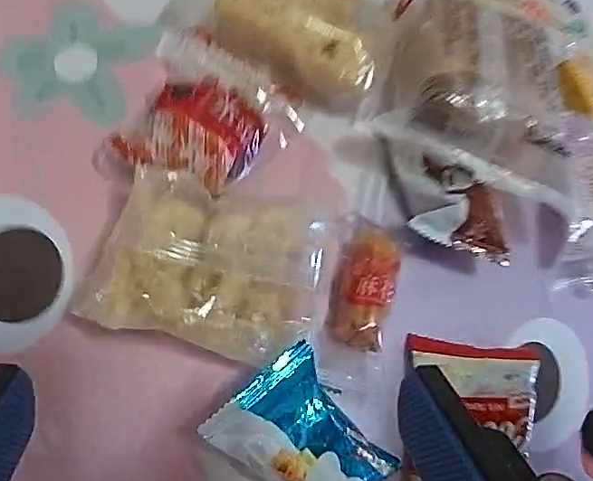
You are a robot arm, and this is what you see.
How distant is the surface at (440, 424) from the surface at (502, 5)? Around 307 mm, point to point.
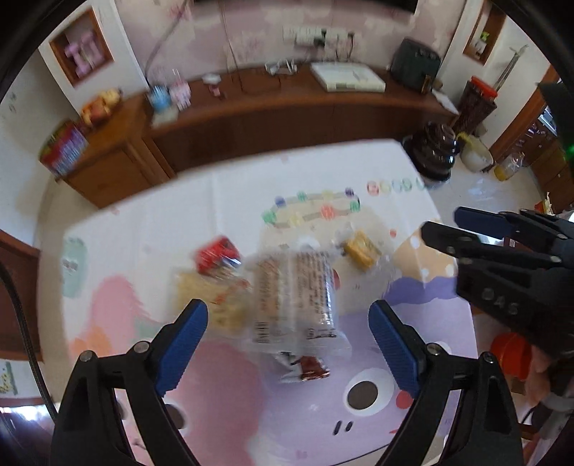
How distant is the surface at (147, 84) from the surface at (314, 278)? Around 1231 mm, point to point.
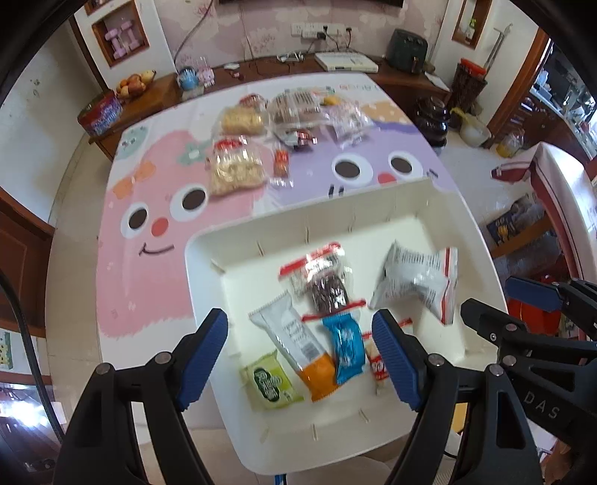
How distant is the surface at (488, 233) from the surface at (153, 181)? Around 1587 mm, point to point.
